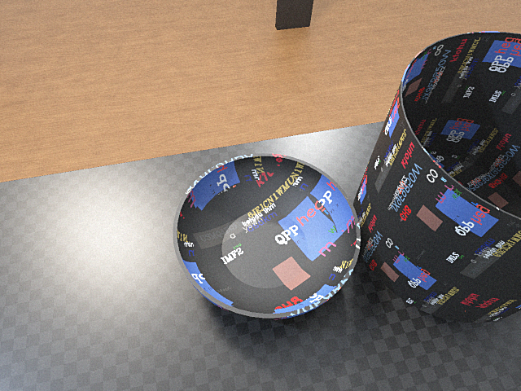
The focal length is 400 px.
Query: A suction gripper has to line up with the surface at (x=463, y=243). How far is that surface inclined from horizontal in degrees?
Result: 90
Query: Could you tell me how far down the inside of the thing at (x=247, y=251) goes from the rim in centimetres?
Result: 4.5
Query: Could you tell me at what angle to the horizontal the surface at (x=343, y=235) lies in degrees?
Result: 54
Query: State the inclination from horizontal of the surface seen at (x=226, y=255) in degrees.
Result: 2
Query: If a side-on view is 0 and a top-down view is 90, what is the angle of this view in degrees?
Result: 56
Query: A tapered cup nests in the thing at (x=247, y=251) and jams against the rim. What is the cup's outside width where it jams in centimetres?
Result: 16.6
